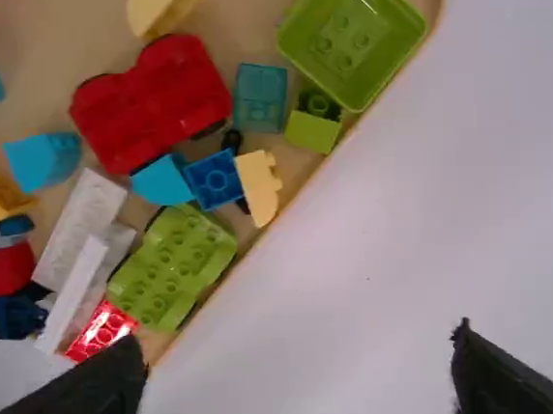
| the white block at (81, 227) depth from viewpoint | 26.9cm |
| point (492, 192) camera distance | 27.0cm |
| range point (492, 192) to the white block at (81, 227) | 29.7cm |
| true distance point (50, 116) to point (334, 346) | 27.1cm |
